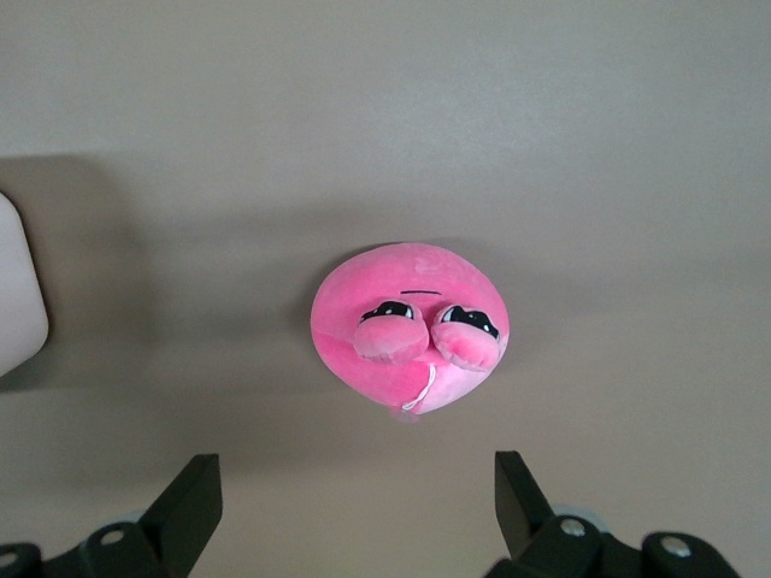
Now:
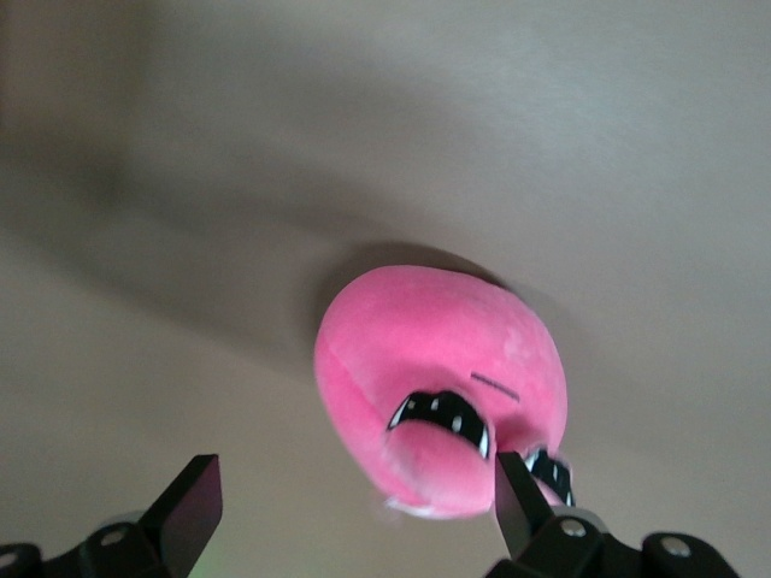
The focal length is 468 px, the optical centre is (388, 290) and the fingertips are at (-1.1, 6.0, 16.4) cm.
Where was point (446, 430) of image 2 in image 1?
[382, 316]
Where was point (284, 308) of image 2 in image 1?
[289, 338]
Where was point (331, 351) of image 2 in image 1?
[318, 332]
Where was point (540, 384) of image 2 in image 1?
[454, 281]
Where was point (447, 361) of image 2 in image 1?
[382, 293]
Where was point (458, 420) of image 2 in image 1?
[389, 310]
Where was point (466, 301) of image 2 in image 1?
[382, 256]
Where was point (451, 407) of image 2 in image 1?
[384, 307]
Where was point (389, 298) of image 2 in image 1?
[337, 281]
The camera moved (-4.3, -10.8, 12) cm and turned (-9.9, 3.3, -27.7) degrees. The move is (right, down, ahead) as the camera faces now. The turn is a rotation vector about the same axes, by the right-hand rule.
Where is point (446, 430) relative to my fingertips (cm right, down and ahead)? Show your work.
Same point in image 1: (382, 316)
Lens distortion: small
Corrected for the turn = (382, 316) rotated by (9.9, -3.3, 27.7) degrees = (364, 226)
Parallax in y = 226 - 430 = -204 px
Pixels from centre = 226 - 290 = -64 px
Depth = (focal length × move down - pixels from centre × move ahead) / parallax = (468 × (-10.8) - (-64) × 12) / (-204) = (-5054.4 - (-768)) / (-204) = -4286.4 / (-204) = 21.0 cm
Right of the camera = (x - centre x) × depth / focal length = (446 - 388) × 21.0 / 468 = 2.6 cm
Down from the camera = (y - centre y) × depth / focal length = (430 - 290) × 21.0 / 468 = 6.3 cm
From the fingertips = (right, down, depth) - fingertips = (2.6, 6.3, 21.0) - (-1.1, 6.0, 16.4) = (3.7, 0.3, 4.6) cm
Between the fingers? no
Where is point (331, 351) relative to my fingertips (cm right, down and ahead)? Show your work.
Same point in image 1: (318, 332)
Lens distortion: small
Corrected for the turn = (318, 332) rotated by (9.9, -3.3, 27.7) degrees = (298, 210)
Parallax in y = 210 - 351 = -141 px
Pixels from centre = 210 - 290 = -80 px
Depth = (focal length × move down - pixels from centre × move ahead) / parallax = (468 × (-10.8) - (-80) × 12) / (-141) = (-5054.4 - (-960)) / (-141) = -4094.4 / (-141) = 29.0 cm
Right of the camera = (x - centre x) × depth / focal length = (331 - 388) × 29.0 / 468 = -3.5 cm
Down from the camera = (y - centre y) × depth / focal length = (351 - 290) × 29.0 / 468 = 3.8 cm
From the fingertips = (right, down, depth) - fingertips = (-3.5, 3.8, 29.0) - (-1.1, 6.0, 16.4) = (-2.4, -2.2, 12.6) cm
Between the fingers? no
